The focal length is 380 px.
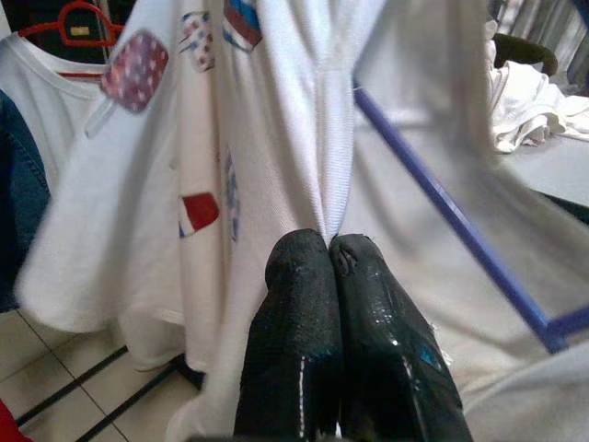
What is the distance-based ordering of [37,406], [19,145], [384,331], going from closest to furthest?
[384,331], [19,145], [37,406]

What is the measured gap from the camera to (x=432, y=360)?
0.197 feet

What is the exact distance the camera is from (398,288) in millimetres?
72

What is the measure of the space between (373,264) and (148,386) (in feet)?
3.272

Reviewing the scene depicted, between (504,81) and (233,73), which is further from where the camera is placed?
(504,81)

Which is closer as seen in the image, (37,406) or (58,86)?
(58,86)

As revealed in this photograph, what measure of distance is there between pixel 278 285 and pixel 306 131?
0.178 feet

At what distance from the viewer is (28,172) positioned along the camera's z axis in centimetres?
48.2

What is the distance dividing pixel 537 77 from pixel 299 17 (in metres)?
0.653

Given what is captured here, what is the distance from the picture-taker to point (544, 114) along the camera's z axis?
1.889ft

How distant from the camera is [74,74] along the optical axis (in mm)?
574

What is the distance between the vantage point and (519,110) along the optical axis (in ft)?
1.860

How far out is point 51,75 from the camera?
560 millimetres

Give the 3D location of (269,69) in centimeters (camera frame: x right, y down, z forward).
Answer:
(-0.8, -4.8, 11.5)

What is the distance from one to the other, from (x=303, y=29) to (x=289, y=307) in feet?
0.302

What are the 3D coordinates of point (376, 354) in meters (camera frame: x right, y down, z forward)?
(0.013, 0.021, 0.059)

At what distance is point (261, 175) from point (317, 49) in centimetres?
4.4

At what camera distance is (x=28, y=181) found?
1.596 ft

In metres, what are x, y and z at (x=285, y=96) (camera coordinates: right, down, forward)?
(-0.002, -0.038, 0.111)

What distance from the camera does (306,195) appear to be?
10.5 centimetres

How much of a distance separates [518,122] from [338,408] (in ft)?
2.048

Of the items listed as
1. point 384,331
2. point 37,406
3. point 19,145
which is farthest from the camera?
point 37,406
